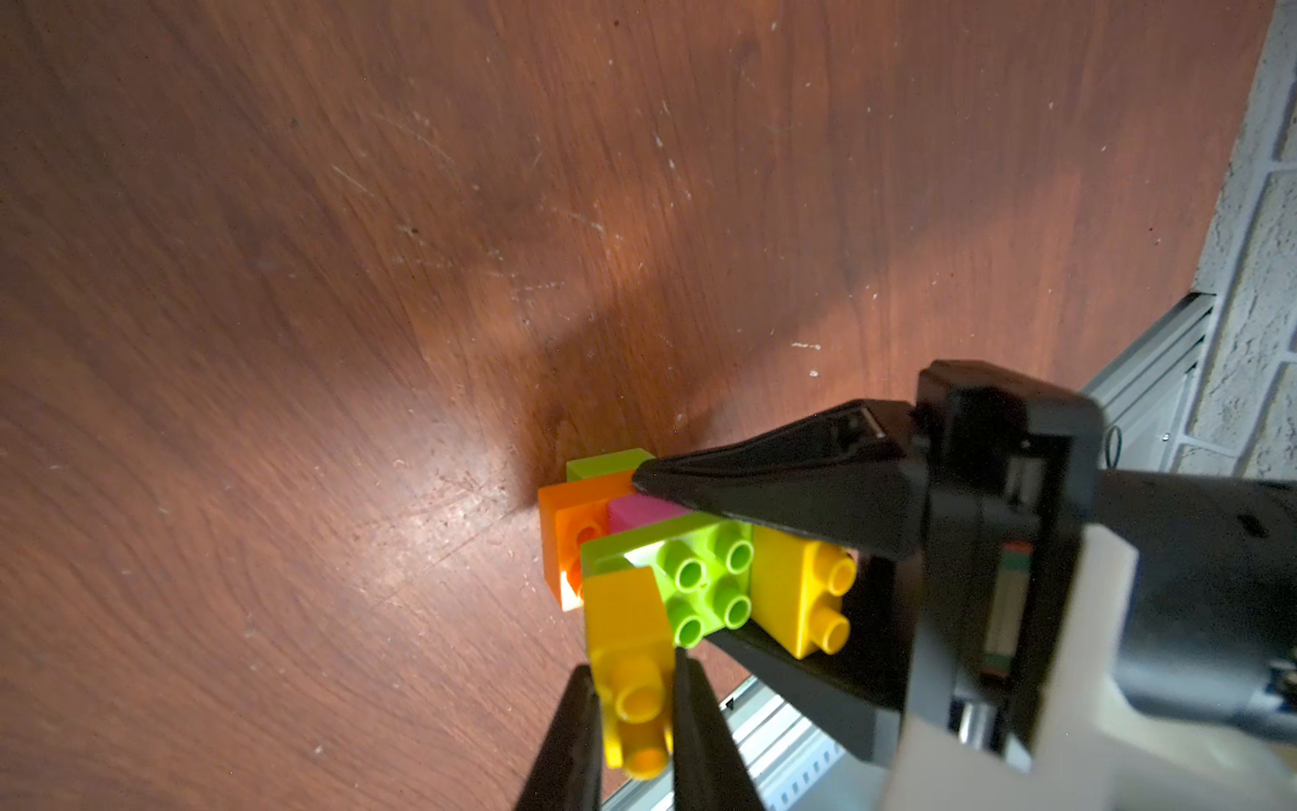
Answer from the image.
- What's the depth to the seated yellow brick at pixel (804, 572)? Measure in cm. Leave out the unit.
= 12.3
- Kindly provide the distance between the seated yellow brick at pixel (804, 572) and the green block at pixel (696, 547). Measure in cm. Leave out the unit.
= 3.0
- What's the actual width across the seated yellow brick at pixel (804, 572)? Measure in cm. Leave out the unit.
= 2.5
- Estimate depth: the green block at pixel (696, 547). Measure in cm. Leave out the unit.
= 13.0
